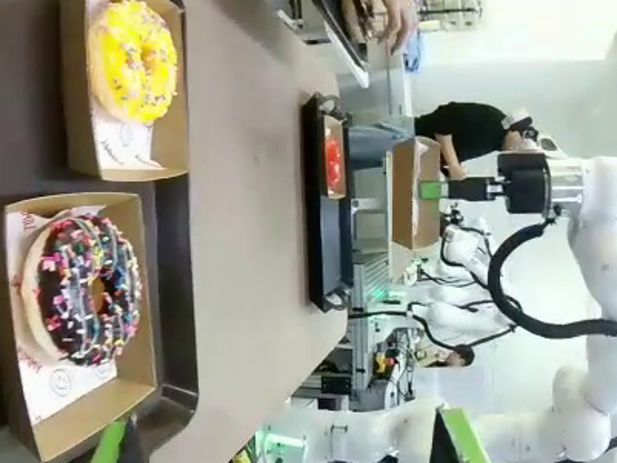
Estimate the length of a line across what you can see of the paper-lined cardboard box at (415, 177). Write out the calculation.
Real size ~ 13.5 cm
Endpoints: (415, 139), (415, 248)
Size in pixels = 248 - 139 = 109 px
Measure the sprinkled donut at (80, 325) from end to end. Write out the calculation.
Real size ~ 8.9 cm
Endpoints: (81, 216), (81, 365)
Size in pixels = 365 - 216 = 149 px
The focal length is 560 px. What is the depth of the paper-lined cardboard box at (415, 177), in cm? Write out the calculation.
Depth = focal length * real size / size in pixels = 560 * 13.5 / 109 = 69.4 cm
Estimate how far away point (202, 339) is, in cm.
55.9
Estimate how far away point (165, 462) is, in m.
0.47
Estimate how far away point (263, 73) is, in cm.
75.3
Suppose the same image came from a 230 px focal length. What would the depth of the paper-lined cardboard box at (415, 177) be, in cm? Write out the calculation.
Depth = focal length * real size / size in pixels = 230 * 13.5 / 109 = 28.5 cm
